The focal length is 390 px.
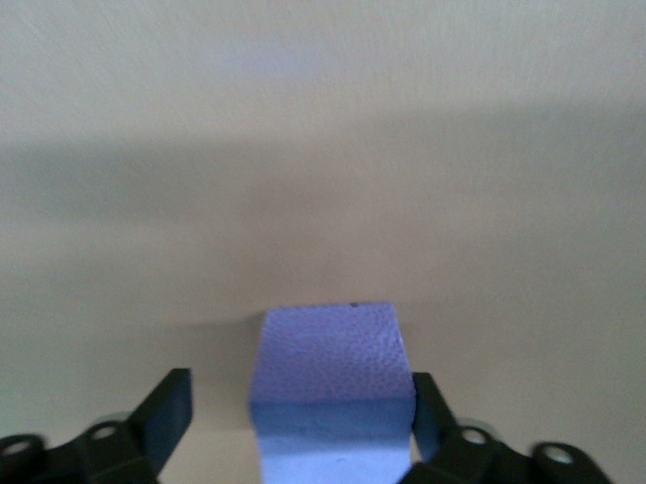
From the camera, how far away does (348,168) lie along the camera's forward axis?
156 millimetres

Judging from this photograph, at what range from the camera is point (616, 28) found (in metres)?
0.136

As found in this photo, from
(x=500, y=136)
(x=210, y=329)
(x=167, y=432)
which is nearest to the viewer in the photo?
(x=167, y=432)

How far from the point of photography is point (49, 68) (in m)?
0.141

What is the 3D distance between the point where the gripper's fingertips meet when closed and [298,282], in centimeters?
4.7

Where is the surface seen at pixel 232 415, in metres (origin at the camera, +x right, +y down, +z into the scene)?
(-0.050, 0.091, 0.208)

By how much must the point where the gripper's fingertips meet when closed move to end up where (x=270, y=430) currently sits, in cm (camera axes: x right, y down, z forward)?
(-0.9, 0.2, -2.8)

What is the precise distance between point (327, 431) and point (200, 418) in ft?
0.337

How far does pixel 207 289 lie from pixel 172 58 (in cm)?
9.5

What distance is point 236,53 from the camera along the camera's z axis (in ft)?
0.457

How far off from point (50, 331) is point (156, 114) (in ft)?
0.396

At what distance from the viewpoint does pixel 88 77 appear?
14.2 centimetres

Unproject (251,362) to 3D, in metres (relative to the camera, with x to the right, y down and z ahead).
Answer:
(-0.037, 0.058, 0.193)

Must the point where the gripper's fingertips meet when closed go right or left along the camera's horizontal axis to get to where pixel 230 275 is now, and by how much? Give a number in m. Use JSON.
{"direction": "left", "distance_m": 0.032}

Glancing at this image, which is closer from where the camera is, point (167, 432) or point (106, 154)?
point (167, 432)

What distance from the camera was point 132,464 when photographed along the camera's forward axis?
0.284ft

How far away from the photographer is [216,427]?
0.692 feet

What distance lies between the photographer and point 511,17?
134 millimetres

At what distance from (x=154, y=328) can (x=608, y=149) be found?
8.26 inches

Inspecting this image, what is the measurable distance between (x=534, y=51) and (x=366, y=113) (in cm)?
6.3

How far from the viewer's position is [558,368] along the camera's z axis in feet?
0.640

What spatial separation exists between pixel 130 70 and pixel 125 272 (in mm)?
85

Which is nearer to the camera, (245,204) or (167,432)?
(167,432)

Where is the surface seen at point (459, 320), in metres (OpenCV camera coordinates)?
(0.063, 0.035, 0.183)

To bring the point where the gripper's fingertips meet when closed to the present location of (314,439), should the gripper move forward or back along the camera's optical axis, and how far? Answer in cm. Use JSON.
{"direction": "back", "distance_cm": 2.6}

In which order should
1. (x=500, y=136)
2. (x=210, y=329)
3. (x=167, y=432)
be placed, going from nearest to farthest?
(x=167, y=432) < (x=500, y=136) < (x=210, y=329)

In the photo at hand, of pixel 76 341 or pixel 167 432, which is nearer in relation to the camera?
pixel 167 432
